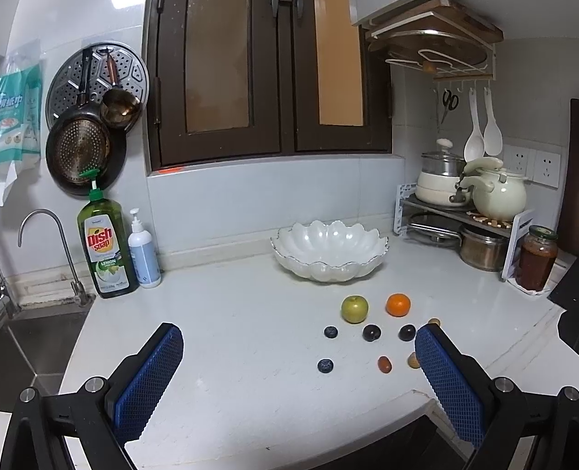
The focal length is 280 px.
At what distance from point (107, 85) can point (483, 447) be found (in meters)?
0.771

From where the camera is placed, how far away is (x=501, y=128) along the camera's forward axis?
24.11 inches

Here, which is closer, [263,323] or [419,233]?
[263,323]

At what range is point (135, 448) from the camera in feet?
0.754

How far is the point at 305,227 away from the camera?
783 millimetres

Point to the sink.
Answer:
(4, 355)

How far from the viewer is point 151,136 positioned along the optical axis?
0.649 m

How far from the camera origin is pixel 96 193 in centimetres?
51.4

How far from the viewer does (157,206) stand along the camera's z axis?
25.61 inches

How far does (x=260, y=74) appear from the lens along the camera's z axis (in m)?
0.696

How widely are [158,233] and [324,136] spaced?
54.9cm

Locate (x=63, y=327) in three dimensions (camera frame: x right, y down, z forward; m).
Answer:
(-0.509, 0.200, 0.455)

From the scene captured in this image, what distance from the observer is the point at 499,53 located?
0.526m

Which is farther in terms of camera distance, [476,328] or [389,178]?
[389,178]

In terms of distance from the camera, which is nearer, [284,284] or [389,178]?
[284,284]

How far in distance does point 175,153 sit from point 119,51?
327mm

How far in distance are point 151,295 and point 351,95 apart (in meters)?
0.816

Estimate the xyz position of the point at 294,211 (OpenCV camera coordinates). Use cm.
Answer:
(1.4, -6.6, 78.5)
